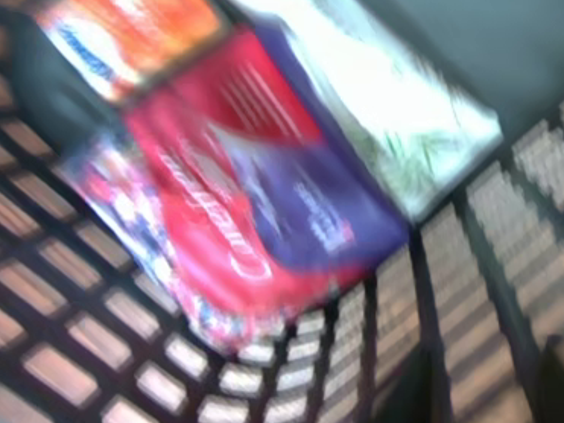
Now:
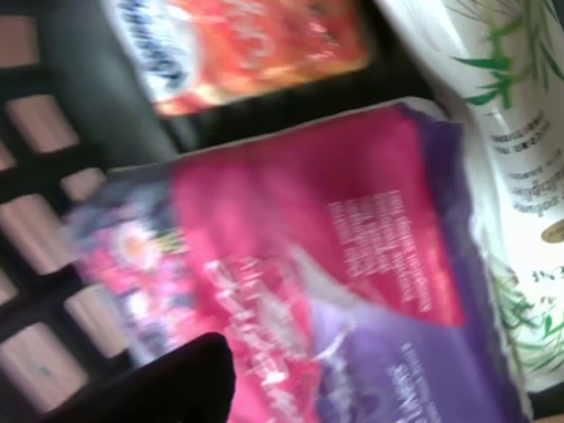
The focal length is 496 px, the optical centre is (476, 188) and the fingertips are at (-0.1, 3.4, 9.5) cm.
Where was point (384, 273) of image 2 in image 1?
[267, 122]
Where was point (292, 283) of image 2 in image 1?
[214, 147]
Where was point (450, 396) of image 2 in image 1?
[337, 194]
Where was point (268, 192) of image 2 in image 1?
[183, 98]
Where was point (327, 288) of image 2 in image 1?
[236, 142]
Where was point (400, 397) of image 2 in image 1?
[308, 207]
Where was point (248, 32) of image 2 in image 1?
[145, 28]
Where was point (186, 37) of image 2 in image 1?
[108, 44]
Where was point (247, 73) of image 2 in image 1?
[152, 55]
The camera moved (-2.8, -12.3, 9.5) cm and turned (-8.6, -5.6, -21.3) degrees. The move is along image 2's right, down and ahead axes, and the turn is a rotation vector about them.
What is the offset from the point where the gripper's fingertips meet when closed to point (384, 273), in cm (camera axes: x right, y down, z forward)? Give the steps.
Match in image 1: (267, 122)
Lens distortion: small
Without the rotation = (267, 122) rotated by (8.6, 5.6, 21.3) degrees = (365, -15)
Shift in y = -15 - 273 = -288 px
Pixels from centre = -15 - 188 = -203 px
Depth = (focal length * move down - pixels from centre * move ahead) / shift = (496 * (-12.3) - (-203) * 9.5) / (-288) = (-6100.8 - (-1928.5)) / (-288) = -4172.3 / (-288) = 14.5 cm
Right of the camera = (x - centre x) * depth / focal length = (384 - 476) * 14.5 / 496 = -2.7 cm
Down from the camera = (y - centre y) * depth / focal length = (273 - 188) * 14.5 / 496 = 2.5 cm
Offset = (right, down, depth) - fingertips = (-2.7, 2.5, 14.5) - (-0.1, 3.4, 9.5) = (-2.6, -0.9, 5.0) cm
Between the fingers? no
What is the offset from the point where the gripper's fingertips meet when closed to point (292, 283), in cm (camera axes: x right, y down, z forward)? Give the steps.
Match in image 1: (214, 147)
Lens distortion: small
Without the rotation = (214, 147) rotated by (8.6, 5.6, 21.3) degrees = (309, -9)
Shift in y = -9 - 283 = -292 px
Pixels from centre = -9 - 188 = -197 px
Depth = (focal length * move down - pixels from centre * move ahead) / shift = (496 * (-12.3) - (-197) * 9.5) / (-292) = (-6100.8 - (-1871.5)) / (-292) = -4229.3 / (-292) = 14.5 cm
Right of the camera = (x - centre x) * depth / focal length = (292 - 476) * 14.5 / 496 = -5.4 cm
Down from the camera = (y - centre y) * depth / focal length = (283 - 188) * 14.5 / 496 = 2.8 cm
Offset = (right, down, depth) - fingertips = (-5.4, 2.8, 14.5) - (-0.1, 3.4, 9.5) = (-5.3, -0.6, 5.0) cm
Between the fingers? no
